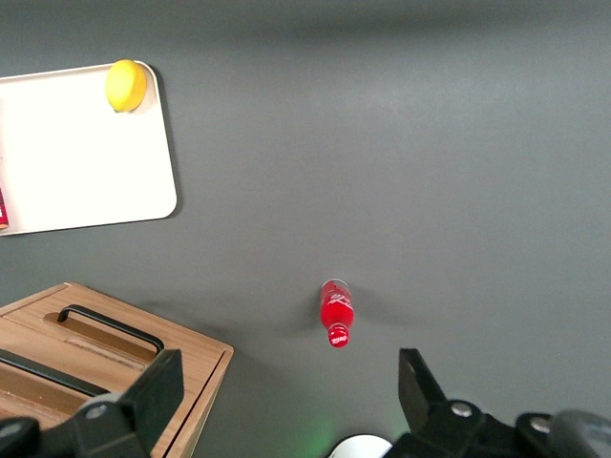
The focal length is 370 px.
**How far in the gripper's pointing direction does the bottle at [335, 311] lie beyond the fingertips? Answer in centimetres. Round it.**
38

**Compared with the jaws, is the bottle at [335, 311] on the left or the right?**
right

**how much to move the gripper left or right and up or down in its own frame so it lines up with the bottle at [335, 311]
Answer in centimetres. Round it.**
right 5 / down 12

